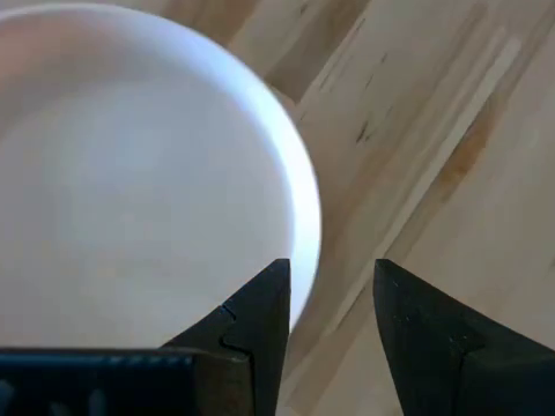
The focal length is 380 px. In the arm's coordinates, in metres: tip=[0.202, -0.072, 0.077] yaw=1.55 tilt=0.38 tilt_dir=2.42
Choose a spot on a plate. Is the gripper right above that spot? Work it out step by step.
Plate: at (124, 194)
Spot straight below the gripper: (283, 239)
Error right in the image: about -0.075 m
Error up in the image: about 0.023 m
Image right, in the arm's axes = (cos(yaw), sin(yaw)) = (cos(1.55), sin(1.55)) = (0.021, 1.000)
Image up, in the arm's axes = (-sin(yaw), cos(yaw)) = (-1.000, 0.021)
Move = error right * image right + error up * image up = -0.075 * (0.021, 1.000) + 0.023 * (-1.000, 0.021) = (-0.025, -0.075) m
Target = tip + move = (0.202, -0.072) + (-0.025, -0.075) = (0.177, -0.147) m
Length of the move = sqrt((-0.025)^2 + (-0.075)^2) = 0.079 m
Lined up (within 0.02 m)? 0.079 >= 0.02, so no
